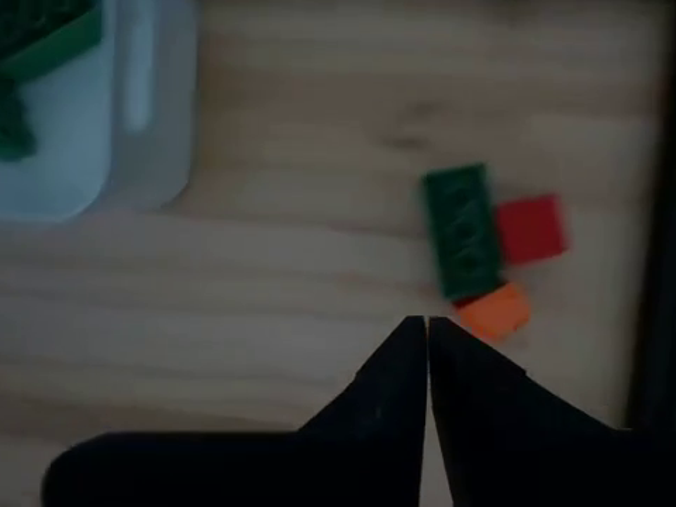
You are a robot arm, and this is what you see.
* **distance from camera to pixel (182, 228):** 27.2 centimetres.
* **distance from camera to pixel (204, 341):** 27.5 centimetres.
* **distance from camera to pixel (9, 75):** 25.6 centimetres.
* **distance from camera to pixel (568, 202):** 23.4 centimetres.
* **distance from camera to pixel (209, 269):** 27.1 centimetres.
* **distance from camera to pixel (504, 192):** 24.0 centimetres.
